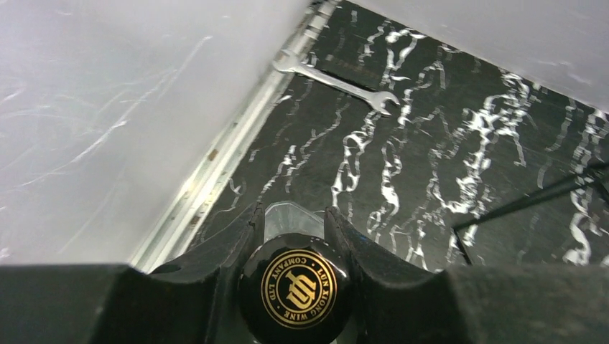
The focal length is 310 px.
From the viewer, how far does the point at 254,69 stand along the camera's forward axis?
422 millimetres

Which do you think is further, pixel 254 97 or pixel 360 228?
pixel 254 97

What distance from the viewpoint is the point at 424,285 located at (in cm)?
3.8

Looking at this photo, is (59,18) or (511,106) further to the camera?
(511,106)

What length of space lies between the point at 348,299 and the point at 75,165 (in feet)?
0.796

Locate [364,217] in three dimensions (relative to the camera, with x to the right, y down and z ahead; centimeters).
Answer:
(7.5, 4.9, 35.7)

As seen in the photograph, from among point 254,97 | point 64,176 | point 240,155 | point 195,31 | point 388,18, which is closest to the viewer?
point 64,176

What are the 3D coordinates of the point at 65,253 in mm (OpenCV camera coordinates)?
(-204, 69, 268)

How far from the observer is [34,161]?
19.9cm

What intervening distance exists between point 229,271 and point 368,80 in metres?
0.372

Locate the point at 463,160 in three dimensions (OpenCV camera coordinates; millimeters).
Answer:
(201, -18, 377)

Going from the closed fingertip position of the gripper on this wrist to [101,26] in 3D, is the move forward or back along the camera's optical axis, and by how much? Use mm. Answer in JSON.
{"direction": "forward", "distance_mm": 45}

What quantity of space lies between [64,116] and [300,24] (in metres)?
0.353

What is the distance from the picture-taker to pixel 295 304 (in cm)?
8.2

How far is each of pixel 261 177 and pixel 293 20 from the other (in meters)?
0.247

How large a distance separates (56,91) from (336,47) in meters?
0.328

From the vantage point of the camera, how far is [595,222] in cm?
35.8

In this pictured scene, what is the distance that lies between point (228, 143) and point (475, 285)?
0.382 m

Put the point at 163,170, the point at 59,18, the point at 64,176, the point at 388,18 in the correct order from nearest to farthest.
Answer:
1. the point at 59,18
2. the point at 64,176
3. the point at 163,170
4. the point at 388,18

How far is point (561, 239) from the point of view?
0.352 m

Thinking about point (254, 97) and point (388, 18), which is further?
point (388, 18)

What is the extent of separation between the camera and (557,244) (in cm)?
35.0

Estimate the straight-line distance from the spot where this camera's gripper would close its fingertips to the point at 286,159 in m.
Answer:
0.229

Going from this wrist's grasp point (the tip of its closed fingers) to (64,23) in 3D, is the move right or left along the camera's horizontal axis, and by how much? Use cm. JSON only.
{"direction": "left", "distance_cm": 13.0}

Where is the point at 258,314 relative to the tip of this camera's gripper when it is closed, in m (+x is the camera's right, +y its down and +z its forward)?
(-0.008, 0.020, -0.066)

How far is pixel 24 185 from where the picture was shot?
0.201m

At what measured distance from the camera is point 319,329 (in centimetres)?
8.2
